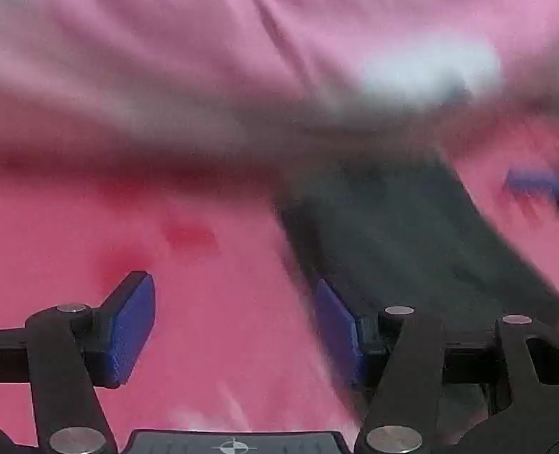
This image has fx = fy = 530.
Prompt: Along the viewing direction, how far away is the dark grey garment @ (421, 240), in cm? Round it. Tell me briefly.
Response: The distance from the camera to the dark grey garment @ (421, 240) is 50 centimetres.

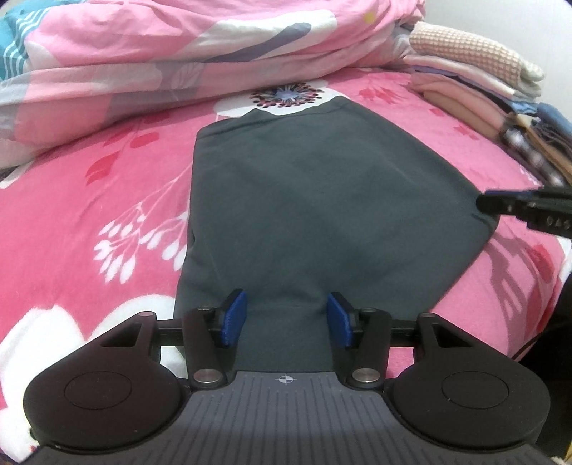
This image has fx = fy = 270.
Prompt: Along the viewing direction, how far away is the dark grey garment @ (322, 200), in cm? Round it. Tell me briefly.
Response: The distance from the camera to the dark grey garment @ (322, 200) is 18 centimetres.

